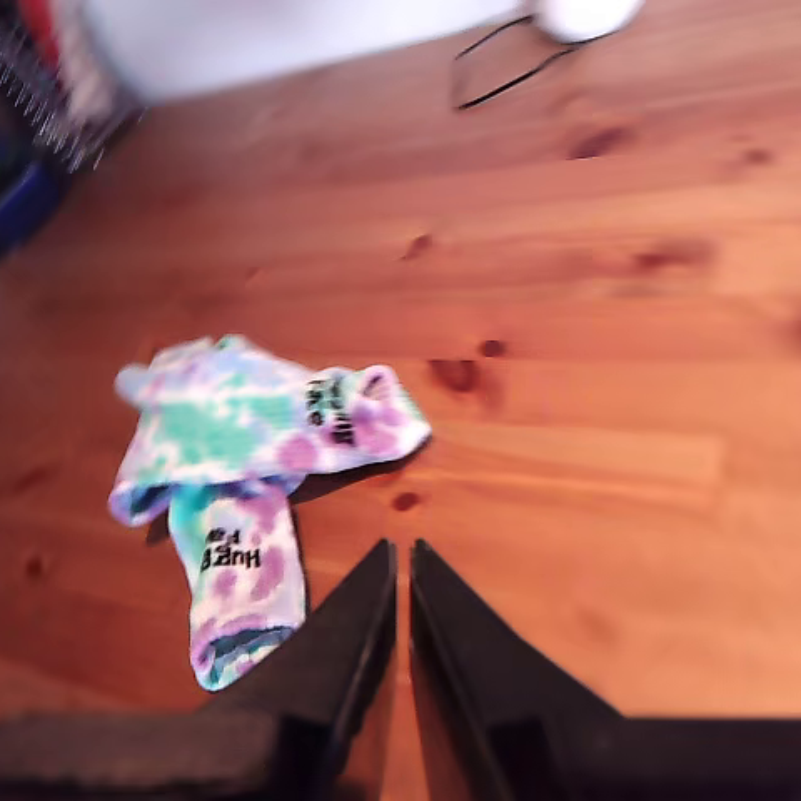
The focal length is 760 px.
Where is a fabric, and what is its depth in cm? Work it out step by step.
Location: (236, 424)
Edge pixels: (171, 529), (413, 404)
Apparent size = √((413 - 171)² + (529 - 404)²) = 272 px
Physical size ≈ 14.9 cm
Distance from the camera = focal length · physical size / apparent size = 760 · 14.9 / 272 = 41.6 cm
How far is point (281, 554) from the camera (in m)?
0.39
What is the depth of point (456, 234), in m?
0.53
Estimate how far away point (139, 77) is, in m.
0.93
